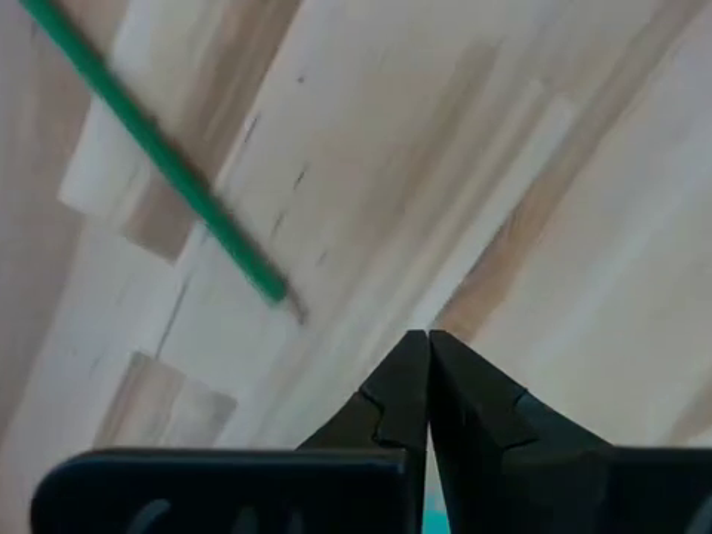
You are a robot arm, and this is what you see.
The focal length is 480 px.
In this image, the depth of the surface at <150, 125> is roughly 0.16 m.
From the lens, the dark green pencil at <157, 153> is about 0.16 m away.
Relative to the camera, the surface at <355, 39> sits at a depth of 0.14 m.
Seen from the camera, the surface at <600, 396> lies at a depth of 0.17 m.
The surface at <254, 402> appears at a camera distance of 0.19 m.
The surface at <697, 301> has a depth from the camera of 0.16 m.
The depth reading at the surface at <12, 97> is 0.16 m.
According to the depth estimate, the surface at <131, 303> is 0.18 m from the camera.
